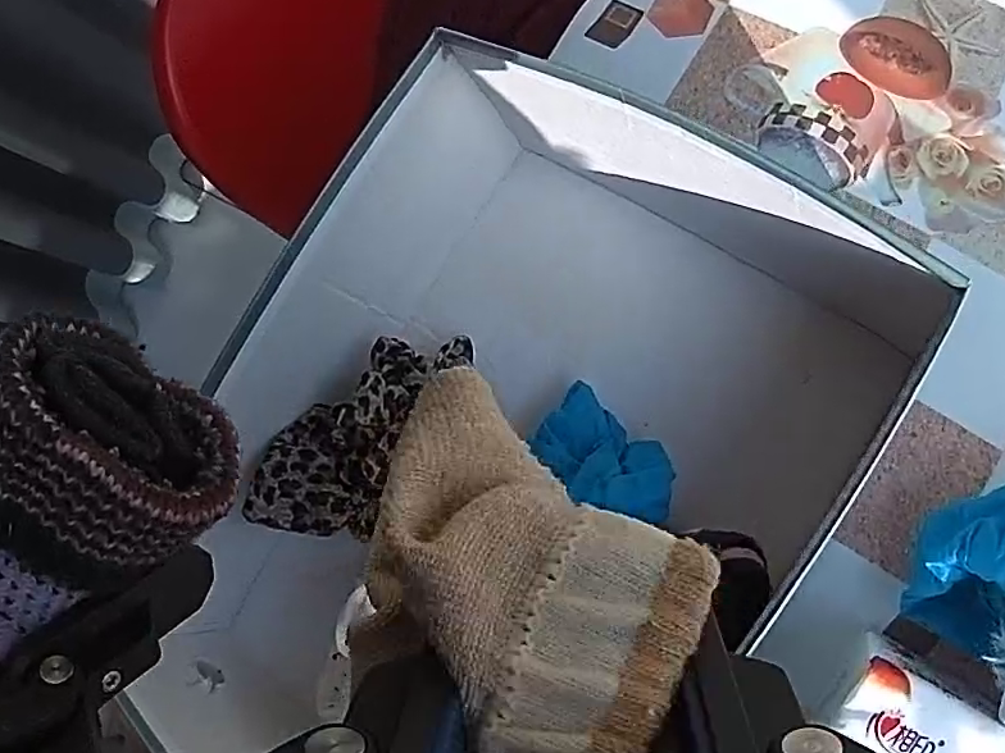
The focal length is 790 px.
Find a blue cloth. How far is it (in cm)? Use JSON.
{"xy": [619, 475], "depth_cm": 27.4}
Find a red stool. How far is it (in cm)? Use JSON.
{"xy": [271, 7], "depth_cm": 53.6}
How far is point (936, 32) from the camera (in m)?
0.308
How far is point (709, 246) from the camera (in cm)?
32.1
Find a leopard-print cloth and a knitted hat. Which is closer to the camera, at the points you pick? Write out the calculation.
Leopard-print cloth: pixel (321, 475), depth: about 30.8 cm
Knitted hat: pixel (563, 614), depth: about 9.3 cm
Depths: 9.3 < 30.8
Answer: knitted hat
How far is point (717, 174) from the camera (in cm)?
25.5
